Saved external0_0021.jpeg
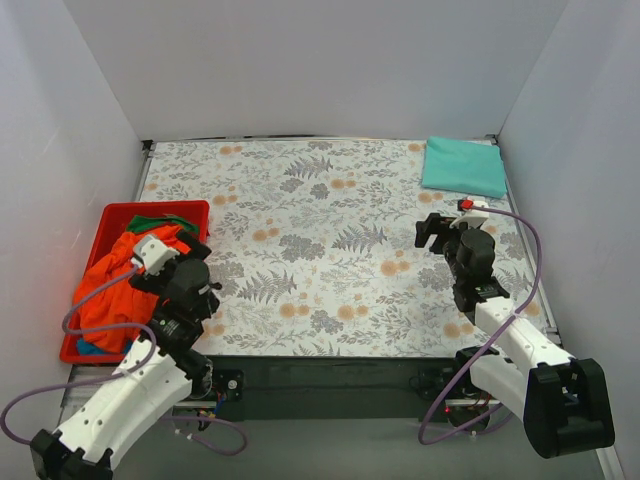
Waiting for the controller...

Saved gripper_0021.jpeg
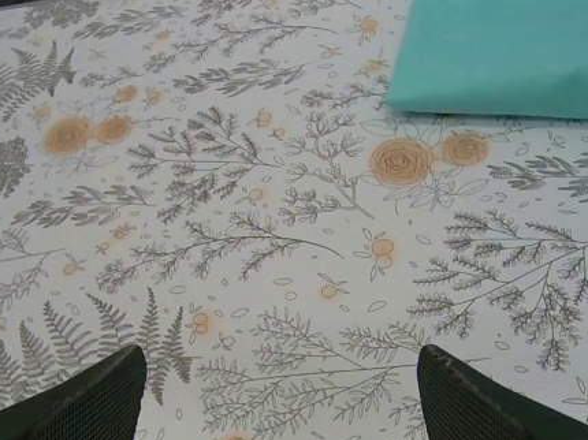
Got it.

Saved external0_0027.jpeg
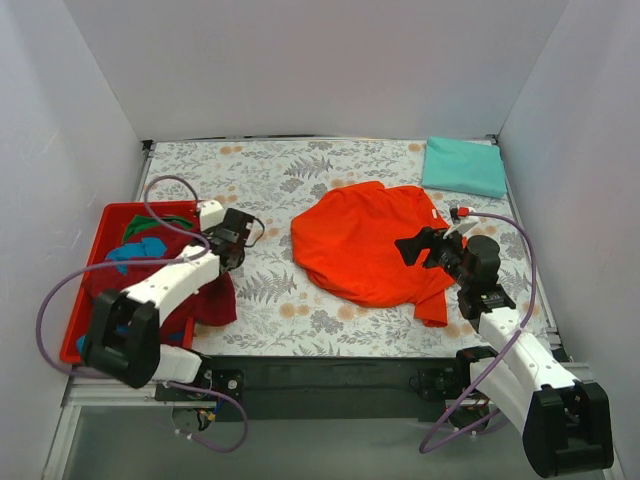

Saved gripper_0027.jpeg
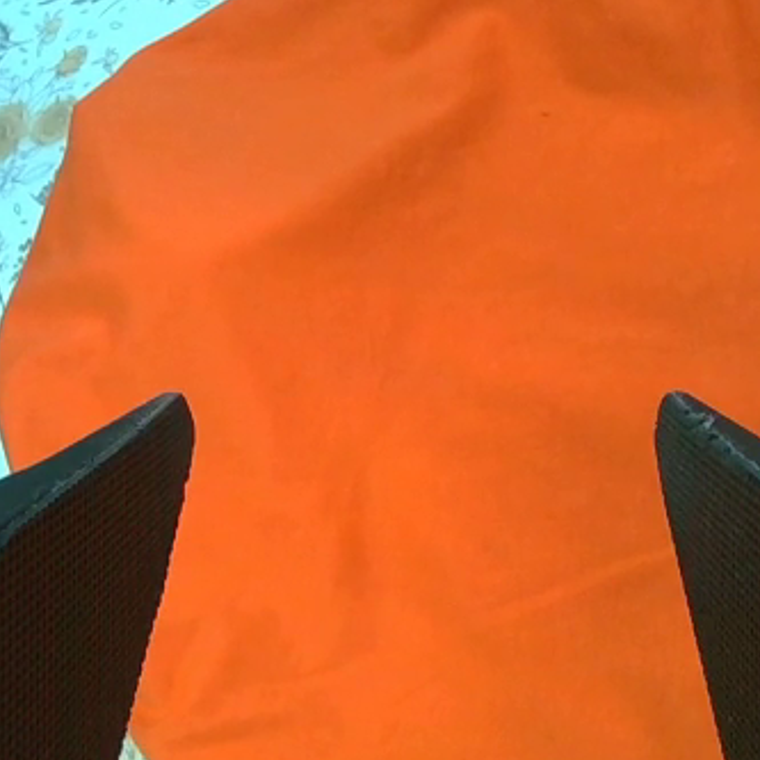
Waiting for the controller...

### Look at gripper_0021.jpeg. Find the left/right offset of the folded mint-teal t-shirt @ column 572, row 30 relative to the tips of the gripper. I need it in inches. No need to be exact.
right: 7

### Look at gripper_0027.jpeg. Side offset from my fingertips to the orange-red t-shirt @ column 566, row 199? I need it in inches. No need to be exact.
right: 2

